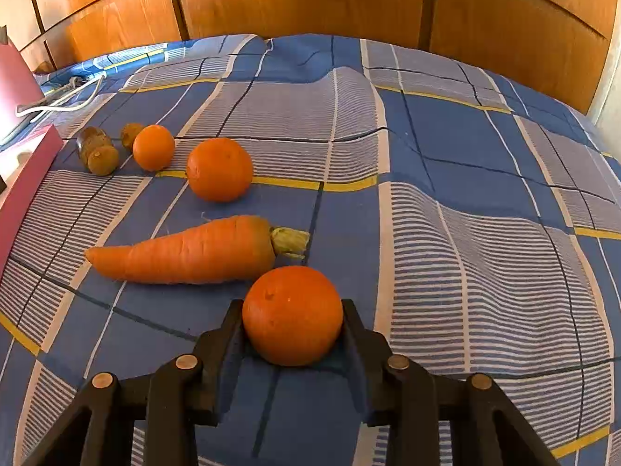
Q: The carrot would end up on which side, left or right, if the picture were turned through 180°?
A: right
Q: To separate the orange at [293, 317] from the carrot by inserting the gripper between them, on which side of the orange at [293, 317] does it enter in the image, right or left?
A: left
